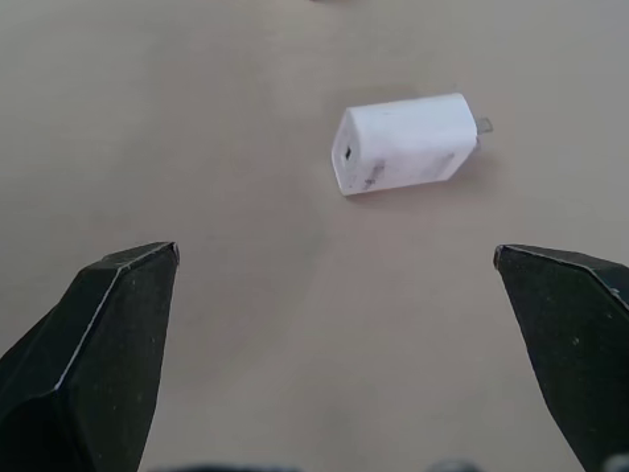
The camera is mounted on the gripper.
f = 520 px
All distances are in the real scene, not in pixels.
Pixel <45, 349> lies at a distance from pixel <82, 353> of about 5 mm.
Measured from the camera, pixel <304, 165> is 224 mm away.
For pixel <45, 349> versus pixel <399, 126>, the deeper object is pixel <399, 126>.
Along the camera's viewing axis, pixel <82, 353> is 62 mm out.
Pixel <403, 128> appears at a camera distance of 197 mm.
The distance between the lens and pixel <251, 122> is 227 mm.
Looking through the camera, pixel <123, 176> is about 204 mm away.
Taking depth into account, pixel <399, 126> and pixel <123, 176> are 110 mm apart.
